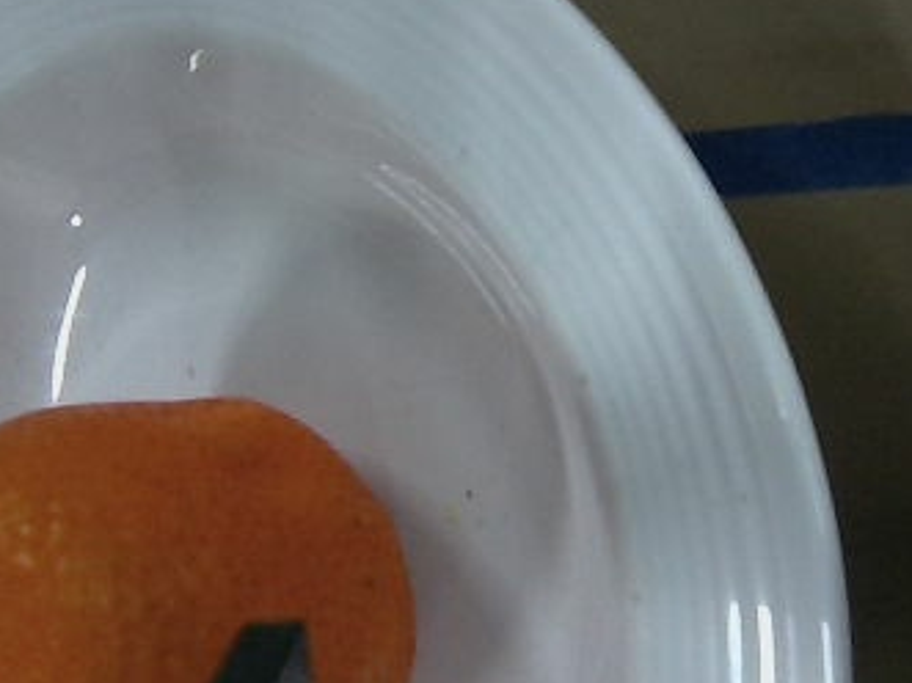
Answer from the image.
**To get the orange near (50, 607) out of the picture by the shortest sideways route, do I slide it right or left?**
left

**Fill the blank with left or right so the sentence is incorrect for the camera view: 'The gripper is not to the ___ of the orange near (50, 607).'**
right

